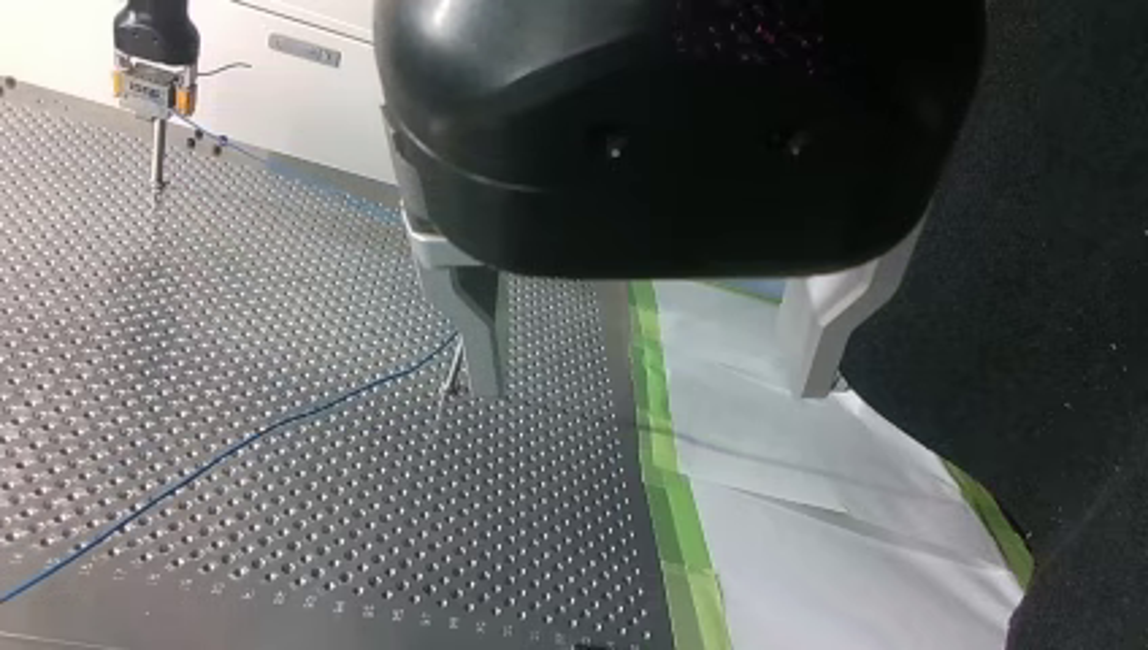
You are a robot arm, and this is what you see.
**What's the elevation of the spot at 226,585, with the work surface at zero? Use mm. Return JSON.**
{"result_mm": 0}

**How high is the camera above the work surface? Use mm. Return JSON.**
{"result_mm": 494}

